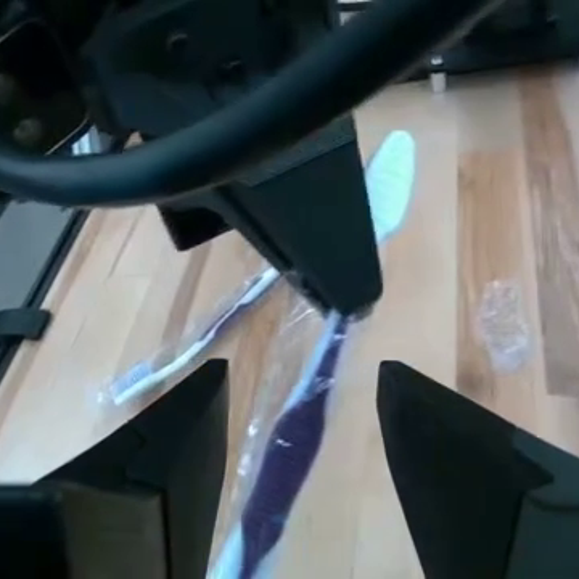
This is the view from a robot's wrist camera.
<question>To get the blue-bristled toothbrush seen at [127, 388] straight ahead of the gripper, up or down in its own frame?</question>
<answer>Down.</answer>
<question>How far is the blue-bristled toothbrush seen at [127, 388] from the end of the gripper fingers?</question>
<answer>24.7cm.</answer>
